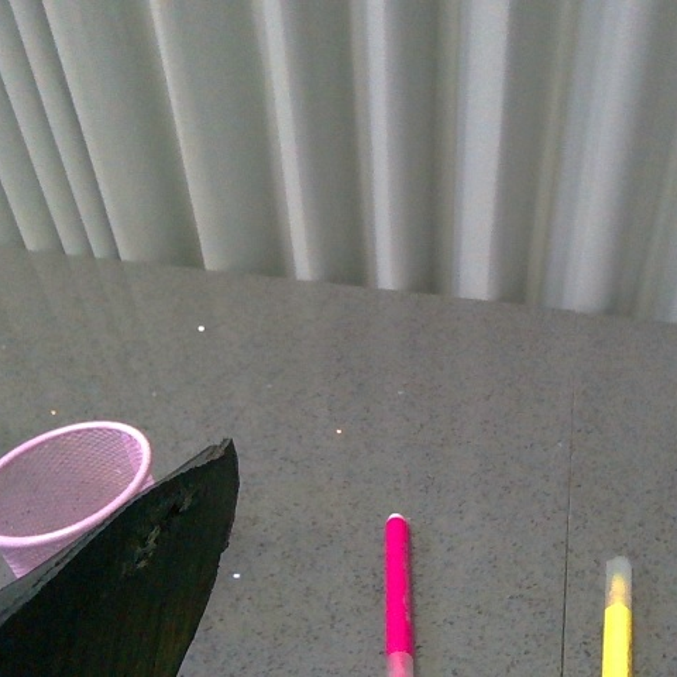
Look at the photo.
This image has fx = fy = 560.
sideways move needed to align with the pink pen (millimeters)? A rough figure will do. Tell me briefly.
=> Best guess: 20 mm left.
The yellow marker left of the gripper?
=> No
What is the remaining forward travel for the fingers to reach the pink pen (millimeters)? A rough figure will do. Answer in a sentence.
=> I'd say 115 mm.
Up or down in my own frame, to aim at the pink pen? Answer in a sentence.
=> Go down.
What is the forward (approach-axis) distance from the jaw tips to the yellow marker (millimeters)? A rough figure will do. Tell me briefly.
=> 157 mm along the approach axis.
